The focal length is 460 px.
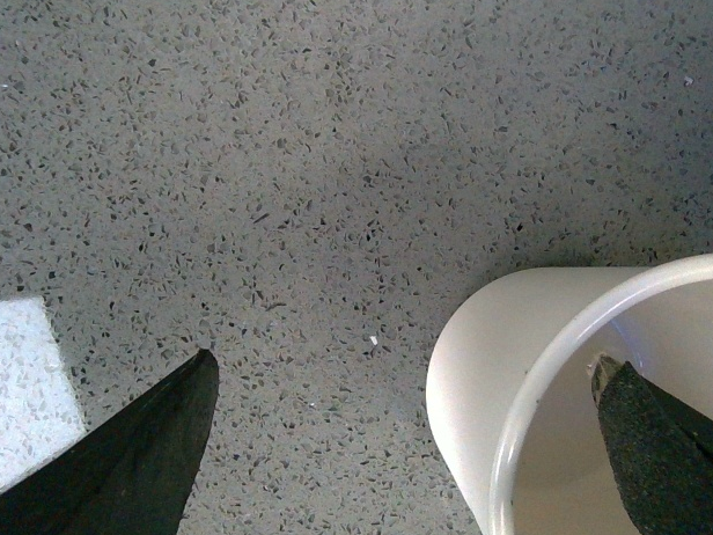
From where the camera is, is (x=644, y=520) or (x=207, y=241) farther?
(x=207, y=241)

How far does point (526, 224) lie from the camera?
0.165 meters

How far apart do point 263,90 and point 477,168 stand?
8.0cm

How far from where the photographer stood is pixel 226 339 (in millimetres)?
158

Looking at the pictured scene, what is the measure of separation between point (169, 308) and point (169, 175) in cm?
4.5

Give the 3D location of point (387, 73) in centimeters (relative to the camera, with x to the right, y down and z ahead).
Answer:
(1.1, -6.8, 16.3)

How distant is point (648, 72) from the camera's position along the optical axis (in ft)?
0.553

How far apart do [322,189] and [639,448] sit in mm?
116

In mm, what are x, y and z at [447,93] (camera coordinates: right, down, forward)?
(32, -62, 164)

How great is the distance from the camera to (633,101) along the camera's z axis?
168 mm

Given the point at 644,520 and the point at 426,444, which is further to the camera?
the point at 426,444

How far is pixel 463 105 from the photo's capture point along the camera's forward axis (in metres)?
0.164

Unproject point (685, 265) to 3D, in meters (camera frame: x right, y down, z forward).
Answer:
(0.057, 0.000, 0.079)

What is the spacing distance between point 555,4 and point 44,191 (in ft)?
0.630

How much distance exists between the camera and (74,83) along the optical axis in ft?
0.518

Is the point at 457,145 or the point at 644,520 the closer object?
the point at 644,520

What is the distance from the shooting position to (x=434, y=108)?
163mm

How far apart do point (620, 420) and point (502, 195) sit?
0.306ft

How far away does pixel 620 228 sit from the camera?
0.549 ft

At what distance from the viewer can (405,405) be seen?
162mm

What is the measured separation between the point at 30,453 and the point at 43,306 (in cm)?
4.9
